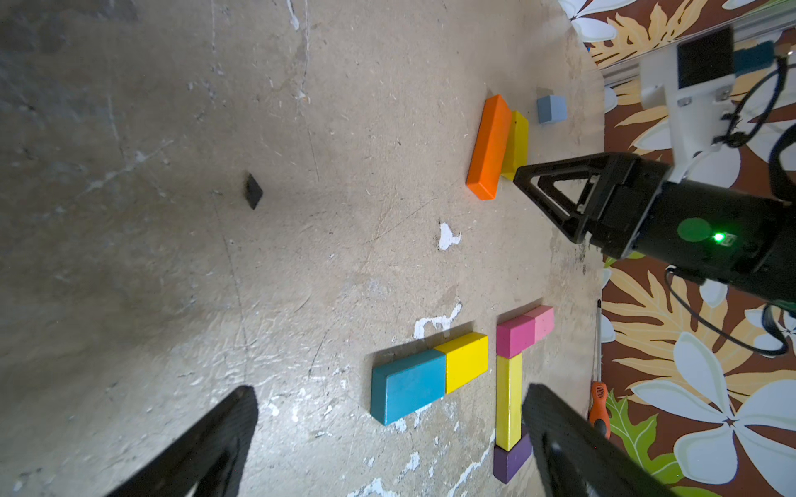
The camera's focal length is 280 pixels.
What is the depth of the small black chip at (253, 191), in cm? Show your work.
True size ≈ 1.4 cm
Edge pixels: (253, 177), (253, 209)
Apparent size = 209 - 177 = 32 px
Depth = focal length · true size / apparent size = 280 · 1.4 / 32 = 12.2 cm
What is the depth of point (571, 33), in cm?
45.0
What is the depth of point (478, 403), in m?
0.270
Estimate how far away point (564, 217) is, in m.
0.223
